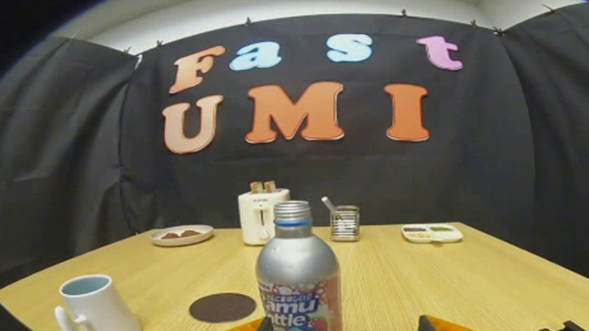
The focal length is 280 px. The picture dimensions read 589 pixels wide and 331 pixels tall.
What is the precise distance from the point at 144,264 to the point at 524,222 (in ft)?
3.924

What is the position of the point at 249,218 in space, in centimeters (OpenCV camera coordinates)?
(-11.4, 14.8, 68.1)

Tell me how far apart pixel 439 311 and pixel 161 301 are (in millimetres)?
404

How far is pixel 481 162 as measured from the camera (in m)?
0.814

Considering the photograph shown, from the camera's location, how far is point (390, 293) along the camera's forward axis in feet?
1.117

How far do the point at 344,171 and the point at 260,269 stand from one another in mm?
761

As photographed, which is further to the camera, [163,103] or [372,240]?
[163,103]

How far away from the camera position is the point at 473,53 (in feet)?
2.820

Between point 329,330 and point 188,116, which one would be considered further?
point 188,116

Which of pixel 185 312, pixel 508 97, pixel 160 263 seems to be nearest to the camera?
pixel 185 312

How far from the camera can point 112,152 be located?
2.932 ft

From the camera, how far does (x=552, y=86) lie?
2.191ft

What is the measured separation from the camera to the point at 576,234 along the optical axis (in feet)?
1.839

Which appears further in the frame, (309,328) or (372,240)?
(372,240)

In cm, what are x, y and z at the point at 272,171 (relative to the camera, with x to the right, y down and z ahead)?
(-7.4, 1.9, 95.2)

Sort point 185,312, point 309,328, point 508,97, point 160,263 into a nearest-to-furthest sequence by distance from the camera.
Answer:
1. point 309,328
2. point 185,312
3. point 160,263
4. point 508,97

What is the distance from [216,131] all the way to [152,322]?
798mm

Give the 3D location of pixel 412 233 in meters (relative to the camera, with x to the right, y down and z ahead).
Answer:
(0.307, 0.196, 0.654)

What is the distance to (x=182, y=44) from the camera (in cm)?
103.9

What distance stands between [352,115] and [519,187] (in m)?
0.666

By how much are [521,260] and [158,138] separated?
123.1 cm

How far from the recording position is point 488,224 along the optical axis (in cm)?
79.1

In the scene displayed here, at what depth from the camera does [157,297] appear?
0.364 metres
